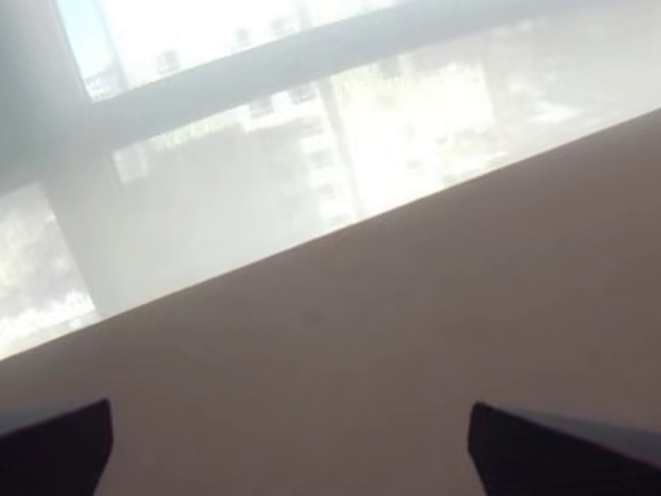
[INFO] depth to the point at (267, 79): 26 in
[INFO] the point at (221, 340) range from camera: 16 in
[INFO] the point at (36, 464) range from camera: 3 in
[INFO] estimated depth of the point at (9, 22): 22 in
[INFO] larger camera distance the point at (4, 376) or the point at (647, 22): the point at (647, 22)
